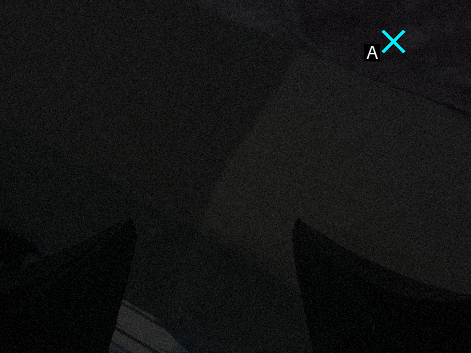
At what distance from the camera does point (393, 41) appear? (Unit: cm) About 37.9 cm.
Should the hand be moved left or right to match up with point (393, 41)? Right.
